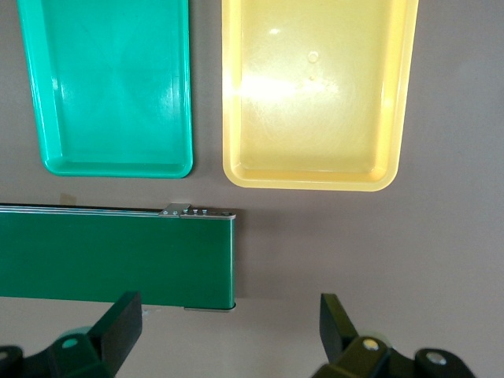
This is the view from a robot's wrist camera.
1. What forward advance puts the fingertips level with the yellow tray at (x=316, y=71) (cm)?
31.6cm
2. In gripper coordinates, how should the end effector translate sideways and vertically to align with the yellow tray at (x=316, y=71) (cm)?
Right by 10.7cm; up by 20.3cm
